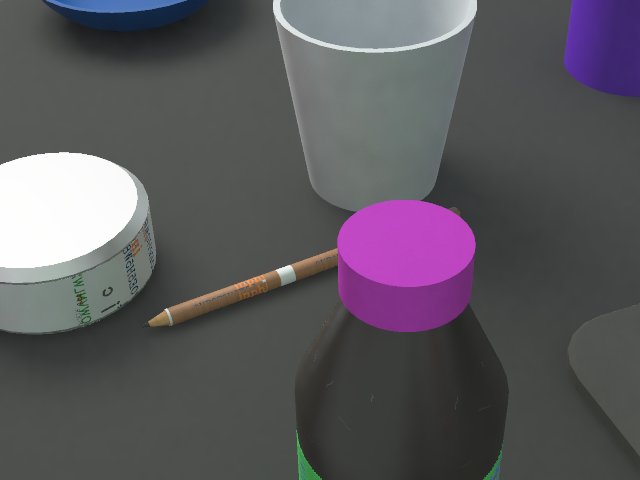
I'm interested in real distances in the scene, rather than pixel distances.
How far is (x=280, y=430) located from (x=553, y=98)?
259mm

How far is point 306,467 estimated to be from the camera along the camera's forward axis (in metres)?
0.26

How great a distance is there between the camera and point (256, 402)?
0.39m

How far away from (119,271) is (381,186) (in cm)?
12.2

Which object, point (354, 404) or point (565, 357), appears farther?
point (565, 357)

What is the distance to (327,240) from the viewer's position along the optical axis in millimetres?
467

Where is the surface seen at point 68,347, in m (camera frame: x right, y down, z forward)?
(-0.099, 0.042, 0.419)

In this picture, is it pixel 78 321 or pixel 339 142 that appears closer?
pixel 78 321

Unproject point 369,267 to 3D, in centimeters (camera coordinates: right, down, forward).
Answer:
(1.0, 0.6, 22.6)

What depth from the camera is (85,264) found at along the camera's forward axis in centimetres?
40.8

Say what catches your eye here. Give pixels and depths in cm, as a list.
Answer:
- bottle (402, 357): 23.3 cm

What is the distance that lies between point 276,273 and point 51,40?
256 mm

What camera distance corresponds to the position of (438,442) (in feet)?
0.79

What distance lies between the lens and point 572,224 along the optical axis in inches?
18.57

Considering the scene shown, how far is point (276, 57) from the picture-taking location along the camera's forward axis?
593 millimetres

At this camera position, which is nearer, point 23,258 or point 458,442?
point 458,442

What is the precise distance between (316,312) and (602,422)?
0.12m

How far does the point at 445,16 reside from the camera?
1.552 feet
